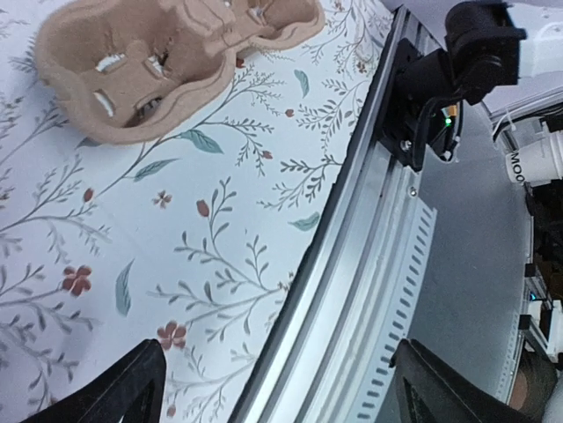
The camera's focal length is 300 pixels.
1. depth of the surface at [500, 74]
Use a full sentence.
The camera depth at the surface at [500, 74] is 19.7 cm.
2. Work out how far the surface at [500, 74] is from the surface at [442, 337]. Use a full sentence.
The direct distance between the surface at [500, 74] and the surface at [442, 337] works out to 27.3 cm.
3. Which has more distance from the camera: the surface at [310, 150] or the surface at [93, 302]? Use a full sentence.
Of the surface at [93, 302] and the surface at [310, 150], the camera is farther from the surface at [310, 150].
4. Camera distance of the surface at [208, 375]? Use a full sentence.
From the viewpoint of this photo, the surface at [208, 375] is 16.0 cm away.
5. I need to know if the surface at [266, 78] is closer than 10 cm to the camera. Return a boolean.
False
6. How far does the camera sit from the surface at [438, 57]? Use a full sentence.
The surface at [438, 57] sits 25.1 cm from the camera.
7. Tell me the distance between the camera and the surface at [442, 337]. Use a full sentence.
The distance from the camera to the surface at [442, 337] is 27.6 cm.
